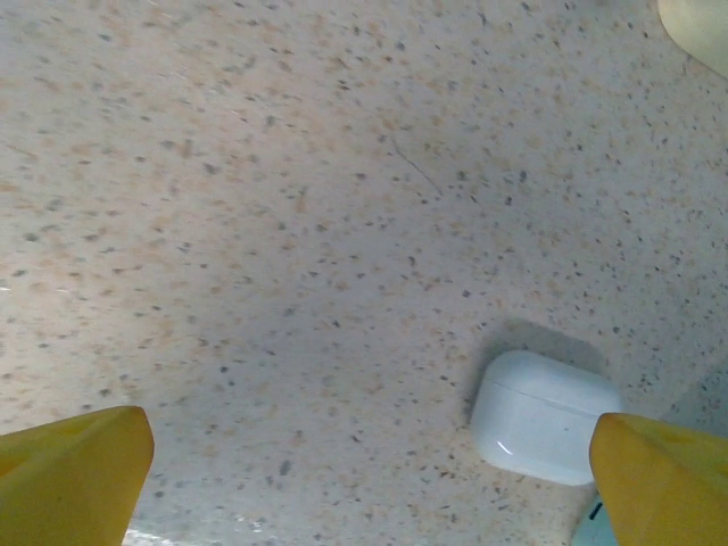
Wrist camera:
Question: Find the depth of point <449, 329>. I need it in centimetres. Format: JSON
Answer: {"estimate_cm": 17.0}

Question: How far away does point <519, 305> sit from the point where this was shot, in centimetres? Format: JSON
Answer: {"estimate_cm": 17.8}

Question: Checking: how far is point <408, 436> from my camera right now, in centimetres? Format: JSON
Answer: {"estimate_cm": 16.7}

Question: From where the camera sits, does point <693, 68> lie nearer than point <596, 399>? Format: JSON
Answer: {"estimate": false}

Question: How far back from the lens is point <545, 365>, in centimetres? Format: JSON
Answer: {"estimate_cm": 16.2}

